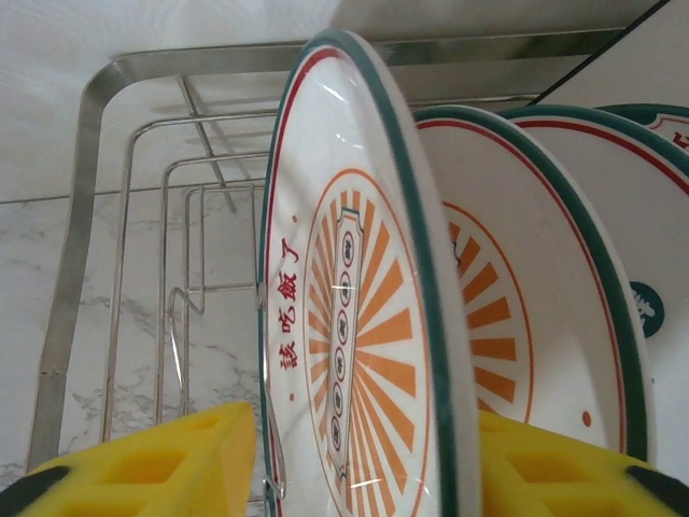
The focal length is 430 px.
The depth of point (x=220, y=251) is 27.0 centimetres.
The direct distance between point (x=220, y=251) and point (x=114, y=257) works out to 6.6 centimetres.
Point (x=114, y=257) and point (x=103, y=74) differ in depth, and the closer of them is point (x=103, y=74).
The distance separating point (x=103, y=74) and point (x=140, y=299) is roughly 13.4 centimetres.
